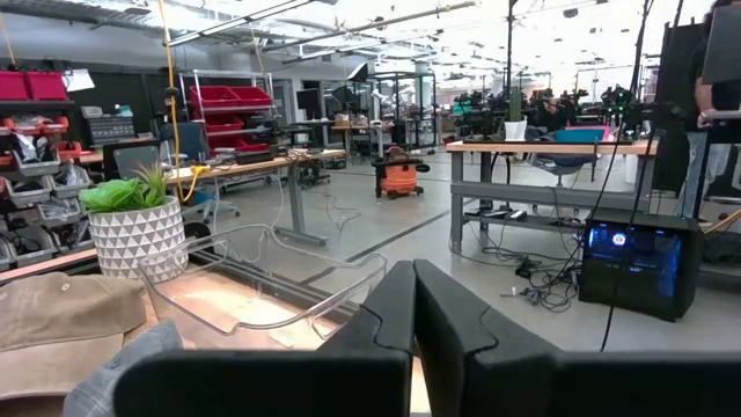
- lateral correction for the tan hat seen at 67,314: left
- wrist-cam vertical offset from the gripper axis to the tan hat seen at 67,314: down by 7.2 in
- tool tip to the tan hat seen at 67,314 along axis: 9.0 in
